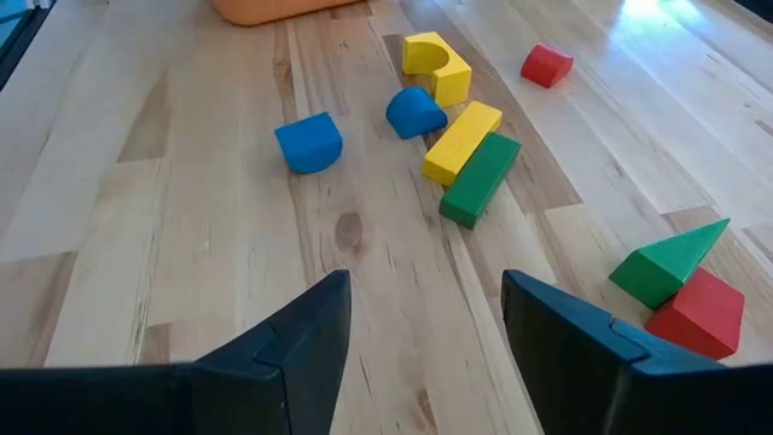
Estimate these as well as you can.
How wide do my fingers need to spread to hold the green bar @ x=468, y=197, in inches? 0.9
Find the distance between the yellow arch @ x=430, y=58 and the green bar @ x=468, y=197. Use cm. 14.5
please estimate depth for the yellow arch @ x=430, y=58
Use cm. 32.0
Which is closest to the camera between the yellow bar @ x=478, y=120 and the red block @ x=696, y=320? red block
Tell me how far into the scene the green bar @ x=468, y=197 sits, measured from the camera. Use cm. 23.8
